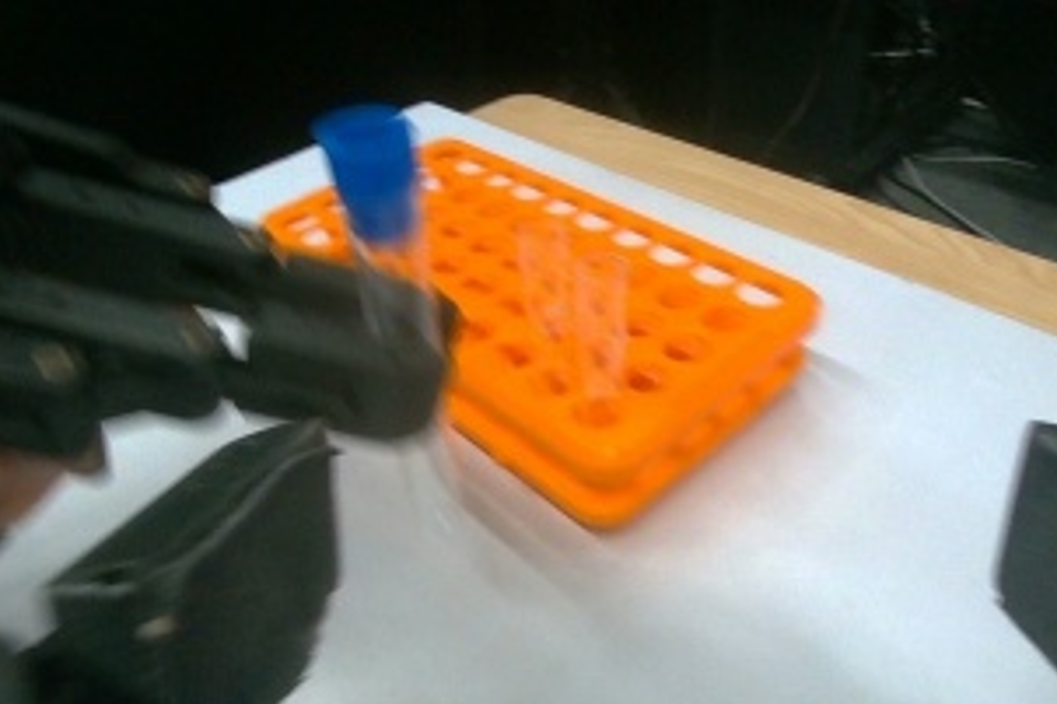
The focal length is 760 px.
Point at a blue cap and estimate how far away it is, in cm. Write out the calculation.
Pixel: (362, 131)
Edges: (351, 107), (403, 233)
Size in the image = √((403 - 351)² + (233 - 107)²) = 136 px
Physical size ≈ 2.2 cm
Distance = focal length × physical size / size in the image = 760 × 2.2 / 136 = 12.3 cm
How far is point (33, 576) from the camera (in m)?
0.275
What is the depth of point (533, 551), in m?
0.270
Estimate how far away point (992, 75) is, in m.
1.748
